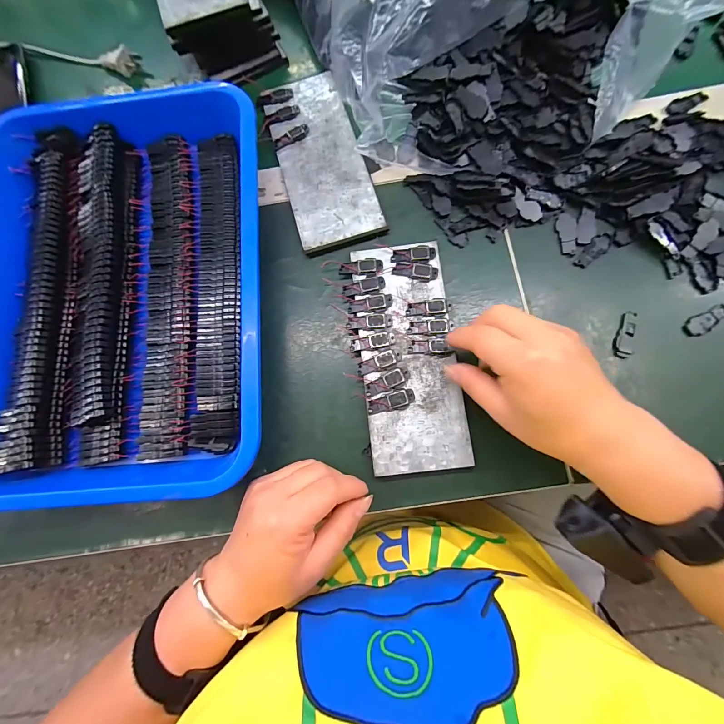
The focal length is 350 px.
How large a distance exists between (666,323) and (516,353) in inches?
7.25

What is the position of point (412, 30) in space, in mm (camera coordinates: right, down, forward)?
(37, -247, 257)

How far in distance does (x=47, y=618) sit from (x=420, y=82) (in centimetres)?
159.1

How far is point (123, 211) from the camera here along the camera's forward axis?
0.32 m

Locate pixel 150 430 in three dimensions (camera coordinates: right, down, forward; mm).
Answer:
(-177, 58, 289)

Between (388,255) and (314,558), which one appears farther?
(388,255)

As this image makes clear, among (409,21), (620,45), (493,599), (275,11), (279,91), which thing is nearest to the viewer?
(493,599)

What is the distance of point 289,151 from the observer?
34.6cm

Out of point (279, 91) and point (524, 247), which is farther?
point (279, 91)

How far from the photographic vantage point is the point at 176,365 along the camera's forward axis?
0.972 feet

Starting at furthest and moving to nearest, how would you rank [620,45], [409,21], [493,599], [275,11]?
[275,11] > [620,45] > [409,21] > [493,599]

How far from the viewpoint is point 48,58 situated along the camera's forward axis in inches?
15.75

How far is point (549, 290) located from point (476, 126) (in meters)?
0.17

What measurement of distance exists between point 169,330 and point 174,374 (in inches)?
1.57

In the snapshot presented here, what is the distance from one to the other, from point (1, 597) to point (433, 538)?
1582 millimetres

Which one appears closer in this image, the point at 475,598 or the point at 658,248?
the point at 475,598

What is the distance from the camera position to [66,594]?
102.9 centimetres

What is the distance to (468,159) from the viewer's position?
1.078ft

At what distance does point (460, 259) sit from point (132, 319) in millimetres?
303

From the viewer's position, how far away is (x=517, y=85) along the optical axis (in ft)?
1.07

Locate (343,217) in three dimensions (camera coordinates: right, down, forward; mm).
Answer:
(-18, -136, 325)

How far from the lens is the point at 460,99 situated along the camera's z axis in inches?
12.95

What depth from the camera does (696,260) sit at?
29.7cm
